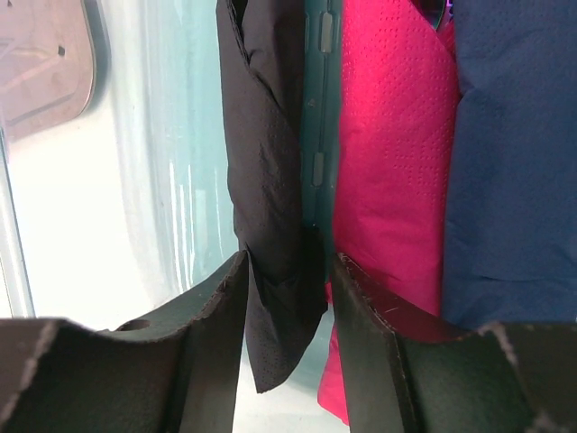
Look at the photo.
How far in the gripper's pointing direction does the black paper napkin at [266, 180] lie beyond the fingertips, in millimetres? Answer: 12 mm
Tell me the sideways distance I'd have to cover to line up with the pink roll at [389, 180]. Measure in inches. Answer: 1.3 in to the right
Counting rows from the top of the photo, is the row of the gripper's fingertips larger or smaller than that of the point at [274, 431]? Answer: Smaller
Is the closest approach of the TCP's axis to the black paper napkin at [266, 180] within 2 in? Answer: Yes
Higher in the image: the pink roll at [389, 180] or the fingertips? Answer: The pink roll at [389, 180]
